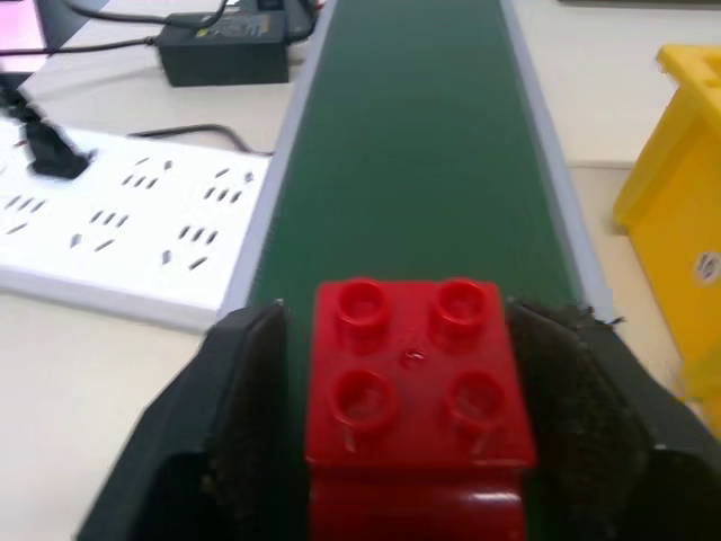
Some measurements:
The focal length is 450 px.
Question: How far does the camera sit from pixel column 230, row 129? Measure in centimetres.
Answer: ~27.4 centimetres

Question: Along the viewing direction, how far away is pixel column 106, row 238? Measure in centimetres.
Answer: ~17.9 centimetres

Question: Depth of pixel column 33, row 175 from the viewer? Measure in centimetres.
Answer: ~20.6 centimetres

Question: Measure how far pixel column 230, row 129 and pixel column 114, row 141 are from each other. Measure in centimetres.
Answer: ~7.2 centimetres

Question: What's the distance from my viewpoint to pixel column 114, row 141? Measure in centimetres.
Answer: ~22.2 centimetres

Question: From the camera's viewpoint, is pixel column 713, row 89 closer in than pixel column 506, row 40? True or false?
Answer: True

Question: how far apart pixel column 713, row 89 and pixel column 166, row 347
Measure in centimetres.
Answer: ~21.9 centimetres

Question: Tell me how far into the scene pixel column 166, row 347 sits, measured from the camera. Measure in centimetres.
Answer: ~17.3 centimetres

